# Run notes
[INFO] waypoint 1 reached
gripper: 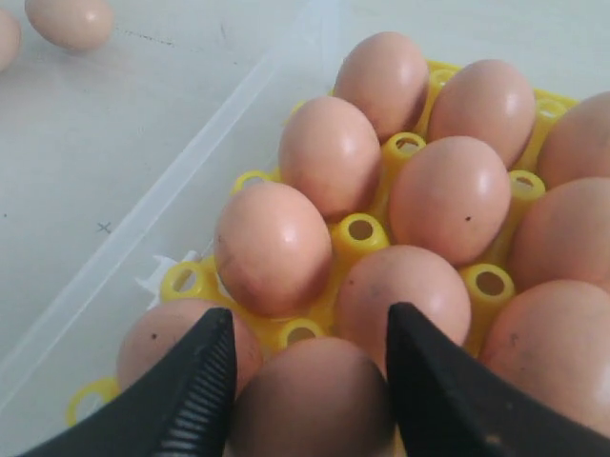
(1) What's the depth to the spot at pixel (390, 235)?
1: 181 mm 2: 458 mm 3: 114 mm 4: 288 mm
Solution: 1
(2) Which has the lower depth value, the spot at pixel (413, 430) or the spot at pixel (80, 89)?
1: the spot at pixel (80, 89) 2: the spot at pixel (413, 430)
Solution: 2
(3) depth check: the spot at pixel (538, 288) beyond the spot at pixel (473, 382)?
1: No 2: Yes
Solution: 2
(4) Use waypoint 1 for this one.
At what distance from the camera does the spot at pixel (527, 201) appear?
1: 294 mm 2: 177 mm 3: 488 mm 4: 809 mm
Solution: 2
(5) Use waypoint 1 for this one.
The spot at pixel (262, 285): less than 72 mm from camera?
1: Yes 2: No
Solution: 2
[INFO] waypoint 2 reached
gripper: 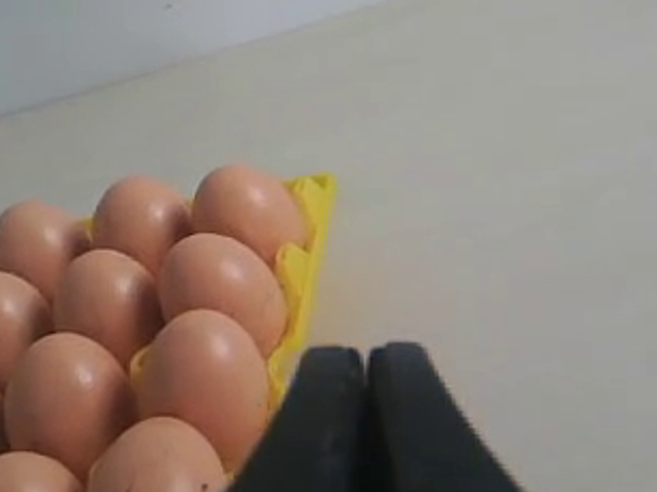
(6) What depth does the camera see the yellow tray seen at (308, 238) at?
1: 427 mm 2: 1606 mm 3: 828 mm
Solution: 1
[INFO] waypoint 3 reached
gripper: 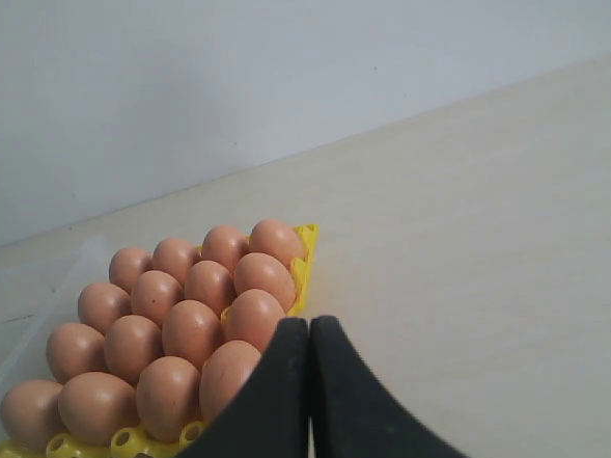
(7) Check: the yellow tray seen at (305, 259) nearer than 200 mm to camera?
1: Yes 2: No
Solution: 2
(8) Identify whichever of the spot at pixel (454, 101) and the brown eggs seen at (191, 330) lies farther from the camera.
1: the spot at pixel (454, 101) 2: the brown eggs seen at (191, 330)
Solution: 1
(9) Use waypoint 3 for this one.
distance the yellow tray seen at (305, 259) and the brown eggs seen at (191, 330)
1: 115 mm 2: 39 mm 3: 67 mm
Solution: 1
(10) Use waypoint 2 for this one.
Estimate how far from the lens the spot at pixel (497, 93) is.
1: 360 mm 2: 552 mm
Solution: 2
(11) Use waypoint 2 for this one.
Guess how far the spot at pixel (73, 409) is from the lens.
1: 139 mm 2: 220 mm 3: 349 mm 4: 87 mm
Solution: 3
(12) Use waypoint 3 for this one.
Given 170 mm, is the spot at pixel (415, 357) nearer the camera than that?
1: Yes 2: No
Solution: 2
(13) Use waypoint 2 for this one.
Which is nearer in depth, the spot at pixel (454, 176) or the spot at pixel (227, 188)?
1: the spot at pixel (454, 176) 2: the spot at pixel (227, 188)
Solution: 2
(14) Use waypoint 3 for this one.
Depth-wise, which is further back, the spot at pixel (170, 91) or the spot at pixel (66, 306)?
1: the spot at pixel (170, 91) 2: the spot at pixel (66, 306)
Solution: 1
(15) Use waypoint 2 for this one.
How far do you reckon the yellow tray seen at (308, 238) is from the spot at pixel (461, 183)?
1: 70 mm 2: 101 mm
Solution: 2
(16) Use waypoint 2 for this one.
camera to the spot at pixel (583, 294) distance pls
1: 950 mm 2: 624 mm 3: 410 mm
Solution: 3
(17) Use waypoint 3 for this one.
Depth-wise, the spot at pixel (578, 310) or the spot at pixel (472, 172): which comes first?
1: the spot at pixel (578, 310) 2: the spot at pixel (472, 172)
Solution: 1
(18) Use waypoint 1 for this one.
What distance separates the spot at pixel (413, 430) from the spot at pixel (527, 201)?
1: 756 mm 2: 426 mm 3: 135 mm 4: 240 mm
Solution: 3
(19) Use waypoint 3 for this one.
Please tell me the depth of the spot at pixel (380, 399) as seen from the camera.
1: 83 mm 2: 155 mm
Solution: 1
